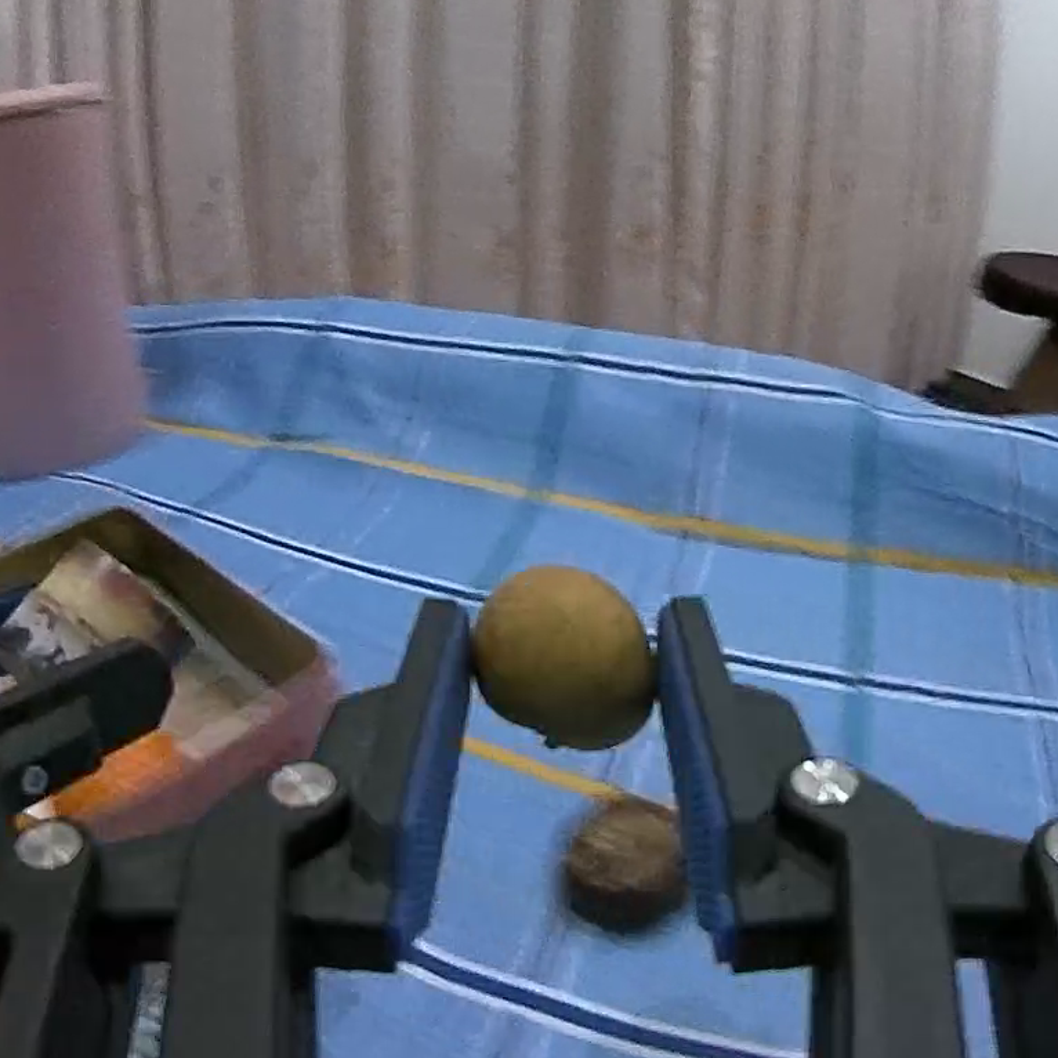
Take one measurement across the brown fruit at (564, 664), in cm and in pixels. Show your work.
Actual size ≈ 2.5 cm
Endpoints: (564, 566), (564, 745)
Size in the image = 745 − 566 = 179 px
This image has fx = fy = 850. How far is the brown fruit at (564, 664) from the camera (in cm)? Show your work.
Depth = focal length × actual size ÷ size in the image = 850 × 2.5 ÷ 179 = 11.9 cm
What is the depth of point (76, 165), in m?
0.39
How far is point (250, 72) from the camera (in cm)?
102.2
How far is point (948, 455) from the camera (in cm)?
35.7
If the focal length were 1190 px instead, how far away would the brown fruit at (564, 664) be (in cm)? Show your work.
Depth = focal length × actual size ÷ size in the image = 1190 × 2.5 ÷ 179 = 16.6 cm
